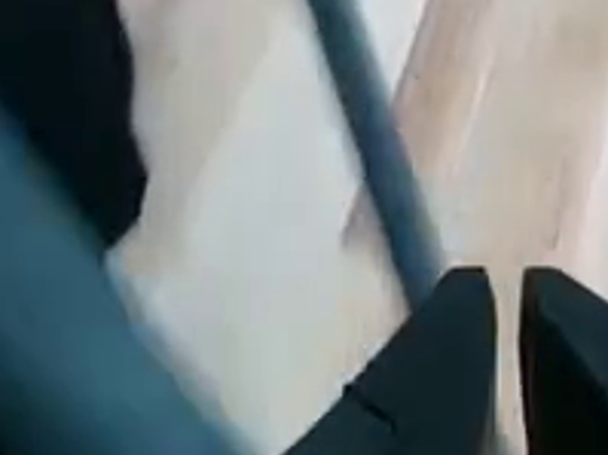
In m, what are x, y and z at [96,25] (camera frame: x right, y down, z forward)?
(-0.055, -0.054, 0.268)

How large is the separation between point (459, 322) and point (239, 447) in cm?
18.7

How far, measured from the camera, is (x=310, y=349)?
0.288 meters

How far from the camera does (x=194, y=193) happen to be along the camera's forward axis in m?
0.282

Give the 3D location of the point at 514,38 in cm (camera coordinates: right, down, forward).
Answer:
(7.9, -7.1, 36.0)

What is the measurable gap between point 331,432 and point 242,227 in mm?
219

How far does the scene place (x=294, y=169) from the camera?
30.1 centimetres

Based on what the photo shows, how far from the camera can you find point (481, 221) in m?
0.329

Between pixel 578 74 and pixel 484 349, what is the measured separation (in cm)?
31.0

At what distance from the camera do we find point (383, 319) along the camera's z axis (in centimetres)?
30.1

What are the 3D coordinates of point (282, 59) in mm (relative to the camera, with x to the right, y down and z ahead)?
(-6, -53, 308)

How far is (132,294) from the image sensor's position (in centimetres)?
26.5

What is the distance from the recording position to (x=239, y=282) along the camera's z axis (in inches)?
11.12

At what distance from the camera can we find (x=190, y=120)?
28.8 centimetres

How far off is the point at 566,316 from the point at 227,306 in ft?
0.642

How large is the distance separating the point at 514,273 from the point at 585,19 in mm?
119

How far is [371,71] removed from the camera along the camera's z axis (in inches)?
12.73

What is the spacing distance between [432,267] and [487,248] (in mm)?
26
